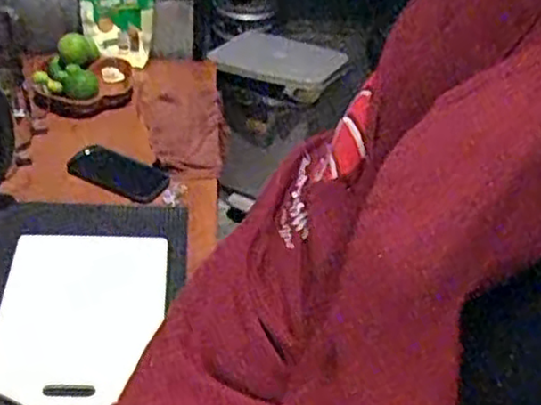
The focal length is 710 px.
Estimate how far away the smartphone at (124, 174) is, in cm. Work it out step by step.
Edges: (71, 158), (164, 191)
Physical size across the view ≈ 16.5 cm
Size in the image = √((164 − 71)² + (191 − 158)²) = 99 px
Distance from the camera = focal length × physical size / size in the image = 710 × 16.5 / 99 = 118.3 cm
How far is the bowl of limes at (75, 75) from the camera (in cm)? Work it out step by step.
Edges: (30, 75), (132, 75)
Physical size across the view ≈ 19.2 cm
Size in the image = 132 − 30 = 102 px
Distance from the camera = focal length × physical size / size in the image = 710 × 19.2 / 102 = 133.6 cm
